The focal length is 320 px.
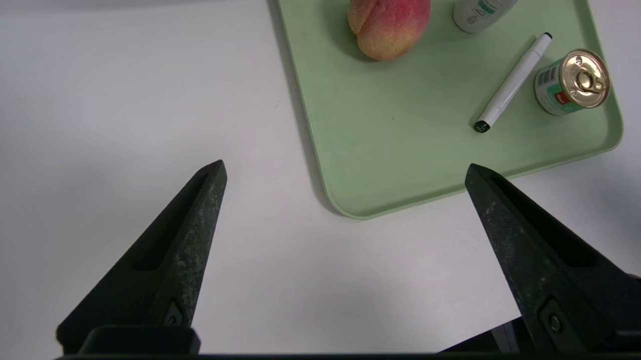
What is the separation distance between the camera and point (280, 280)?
27.4 cm

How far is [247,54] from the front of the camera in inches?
11.47

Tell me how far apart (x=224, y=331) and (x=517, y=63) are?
401 mm

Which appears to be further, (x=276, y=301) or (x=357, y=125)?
(x=357, y=125)

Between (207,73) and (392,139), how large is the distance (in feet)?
0.591

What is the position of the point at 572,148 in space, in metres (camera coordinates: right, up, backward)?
(0.292, 0.039, -0.370)

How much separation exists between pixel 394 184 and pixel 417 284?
0.097 m

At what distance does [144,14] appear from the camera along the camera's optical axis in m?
0.273

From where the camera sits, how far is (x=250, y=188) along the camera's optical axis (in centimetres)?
27.7

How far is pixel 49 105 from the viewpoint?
0.811 ft

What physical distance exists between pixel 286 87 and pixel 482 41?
9.09 inches

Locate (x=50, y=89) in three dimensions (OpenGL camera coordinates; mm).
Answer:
(-210, 72, -249)

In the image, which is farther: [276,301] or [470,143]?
[470,143]

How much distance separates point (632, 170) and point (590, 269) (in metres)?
0.455

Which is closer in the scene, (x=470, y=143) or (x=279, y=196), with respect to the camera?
(x=279, y=196)

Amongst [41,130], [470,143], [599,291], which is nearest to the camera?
[599,291]

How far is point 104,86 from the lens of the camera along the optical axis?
0.259 meters

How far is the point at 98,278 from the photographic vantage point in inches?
9.49

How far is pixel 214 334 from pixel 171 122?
17.6cm

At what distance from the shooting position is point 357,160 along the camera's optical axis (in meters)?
0.303

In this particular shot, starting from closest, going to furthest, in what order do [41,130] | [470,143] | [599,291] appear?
[599,291] < [41,130] < [470,143]

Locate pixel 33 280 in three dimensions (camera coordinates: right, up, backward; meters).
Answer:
(-0.207, -0.071, -0.231)

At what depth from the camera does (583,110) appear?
1.251ft
